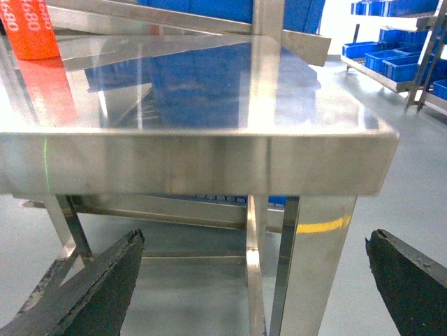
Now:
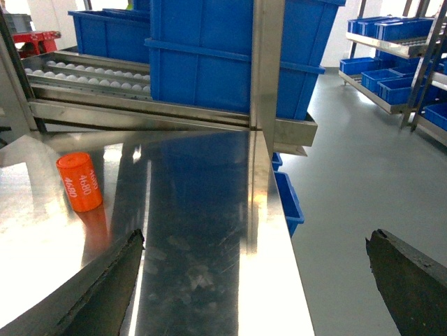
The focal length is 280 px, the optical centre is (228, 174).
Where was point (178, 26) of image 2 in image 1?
out of view
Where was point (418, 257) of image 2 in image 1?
on the gripper
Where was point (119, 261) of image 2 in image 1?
on the gripper
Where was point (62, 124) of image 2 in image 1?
hidden
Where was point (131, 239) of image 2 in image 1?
on the gripper
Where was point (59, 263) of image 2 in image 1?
out of view
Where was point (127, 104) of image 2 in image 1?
[109, 7]
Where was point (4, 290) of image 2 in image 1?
out of view
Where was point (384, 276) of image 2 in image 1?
on the gripper
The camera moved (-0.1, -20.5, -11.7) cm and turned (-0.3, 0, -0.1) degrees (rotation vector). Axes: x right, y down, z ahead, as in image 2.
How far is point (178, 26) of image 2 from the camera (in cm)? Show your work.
Match in image 1: out of view, so can't triangulate
Depth ≈ 71.5 cm
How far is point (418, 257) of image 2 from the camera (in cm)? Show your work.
Match in image 1: it moves with the camera, so can't triangulate
Depth ≈ 7.9 cm
